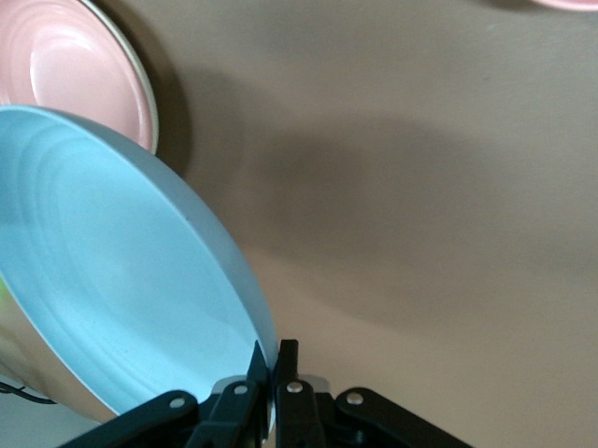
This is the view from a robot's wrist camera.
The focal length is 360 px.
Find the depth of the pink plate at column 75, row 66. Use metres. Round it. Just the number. 0.32
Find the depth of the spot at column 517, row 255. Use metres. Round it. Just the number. 0.29
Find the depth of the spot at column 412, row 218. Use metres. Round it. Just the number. 0.31
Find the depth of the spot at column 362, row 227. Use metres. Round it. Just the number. 0.33
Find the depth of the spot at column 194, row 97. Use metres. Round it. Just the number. 0.32
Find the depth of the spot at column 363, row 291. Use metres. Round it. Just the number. 0.36
